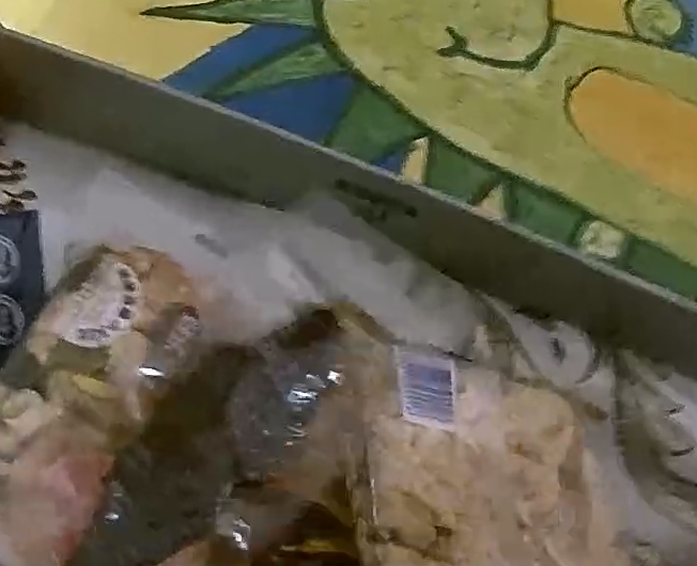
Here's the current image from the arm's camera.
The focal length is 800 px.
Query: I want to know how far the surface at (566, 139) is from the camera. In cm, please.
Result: 30 centimetres
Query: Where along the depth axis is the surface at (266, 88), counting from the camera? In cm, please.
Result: 27 centimetres
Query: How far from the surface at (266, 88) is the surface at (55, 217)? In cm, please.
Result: 9 centimetres
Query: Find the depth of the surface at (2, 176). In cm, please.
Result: 21 centimetres
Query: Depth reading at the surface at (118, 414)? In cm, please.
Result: 16 centimetres
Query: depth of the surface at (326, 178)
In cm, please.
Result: 21 centimetres
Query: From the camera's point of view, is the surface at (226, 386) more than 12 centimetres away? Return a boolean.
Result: true
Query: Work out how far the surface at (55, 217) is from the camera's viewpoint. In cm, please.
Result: 20 centimetres
